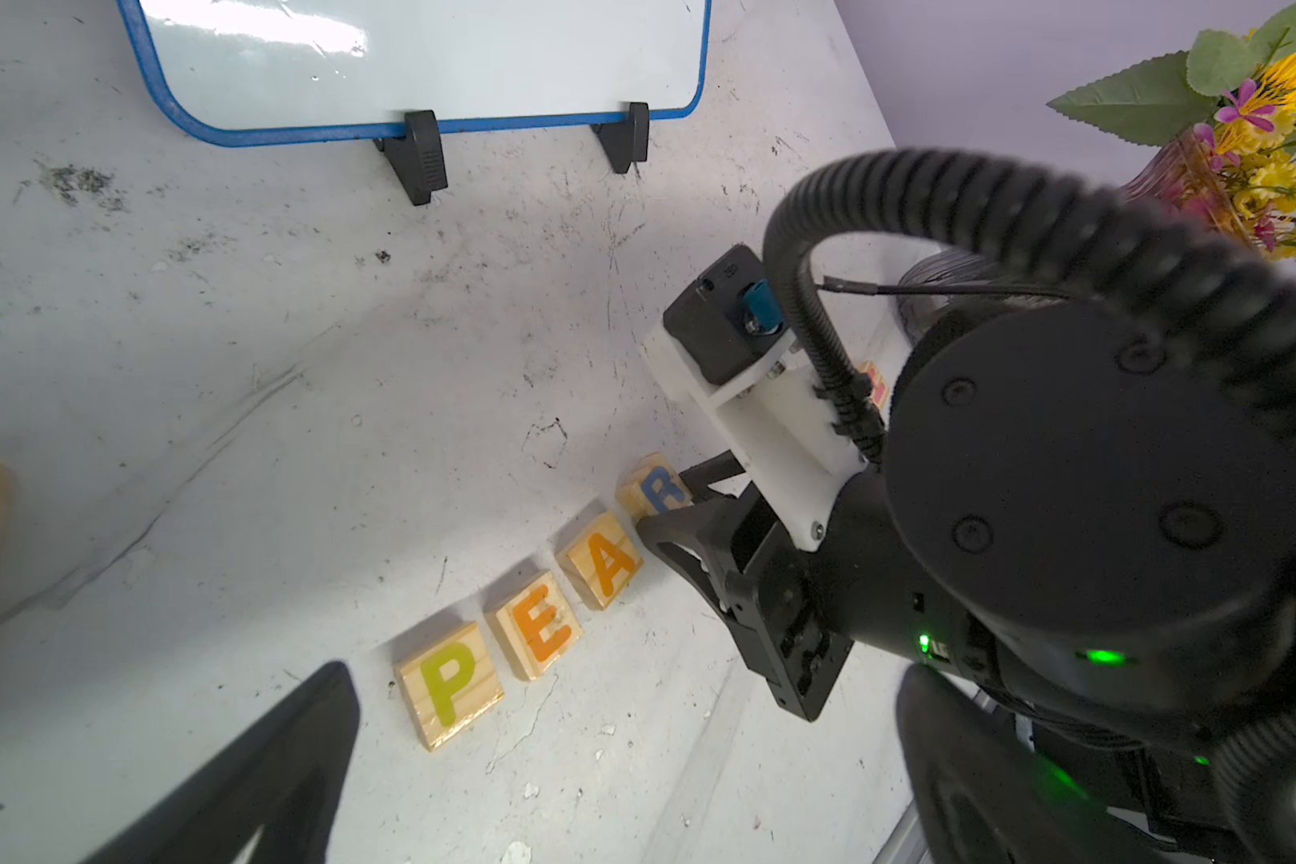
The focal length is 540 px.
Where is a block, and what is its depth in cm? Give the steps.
Position in the image: (452, 686)
Edge pixels: (429, 649), (473, 721)
Apparent span = √((473 - 429)² + (721 - 649)²) = 84 px
Physical span ≈ 3.0 cm
Distance = focal length · physical span / apparent span = 540 · 3.0 / 84 = 19.3 cm
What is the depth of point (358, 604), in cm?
20.0
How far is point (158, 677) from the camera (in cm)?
16.5
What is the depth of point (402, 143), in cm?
24.4
